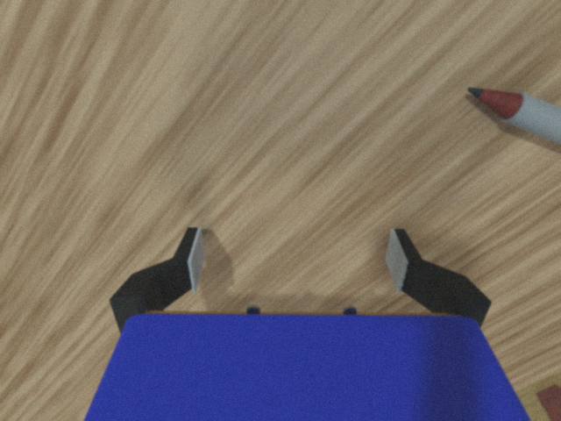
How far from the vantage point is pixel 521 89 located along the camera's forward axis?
0.490 ft

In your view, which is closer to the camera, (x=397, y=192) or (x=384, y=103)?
(x=384, y=103)

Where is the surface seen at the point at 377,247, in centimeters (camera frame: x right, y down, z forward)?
(4.9, 1.9, 19.3)

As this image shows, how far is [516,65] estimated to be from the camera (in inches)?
5.69

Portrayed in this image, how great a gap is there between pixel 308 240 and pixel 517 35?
12.1 cm

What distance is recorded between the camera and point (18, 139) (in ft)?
0.55

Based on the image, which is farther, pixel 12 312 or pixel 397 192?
pixel 12 312

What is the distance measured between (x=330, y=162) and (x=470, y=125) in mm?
60

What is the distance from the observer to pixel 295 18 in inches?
5.45

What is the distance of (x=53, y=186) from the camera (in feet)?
0.59

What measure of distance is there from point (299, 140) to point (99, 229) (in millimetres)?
112

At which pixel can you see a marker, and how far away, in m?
(523, 111), 0.142 m

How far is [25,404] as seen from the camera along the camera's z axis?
0.28m

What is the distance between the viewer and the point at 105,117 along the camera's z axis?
0.16 metres

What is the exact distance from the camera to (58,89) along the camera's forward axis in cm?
15.5

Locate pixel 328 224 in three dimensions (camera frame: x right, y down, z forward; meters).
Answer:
(0.024, 0.007, 0.187)
